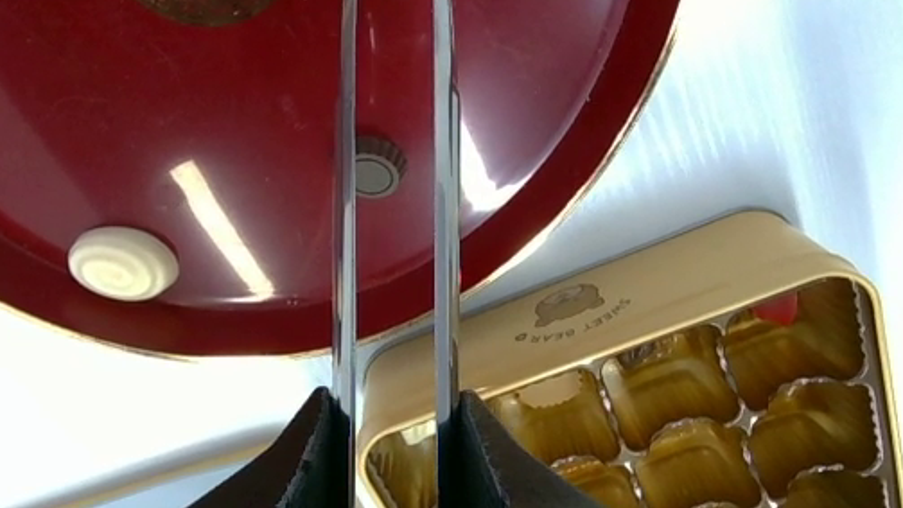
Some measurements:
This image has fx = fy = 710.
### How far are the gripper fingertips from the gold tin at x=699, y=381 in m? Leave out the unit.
0.157

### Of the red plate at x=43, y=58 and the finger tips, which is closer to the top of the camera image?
the red plate at x=43, y=58

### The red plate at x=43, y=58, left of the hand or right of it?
left

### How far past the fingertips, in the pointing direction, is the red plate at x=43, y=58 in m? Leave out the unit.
0.137

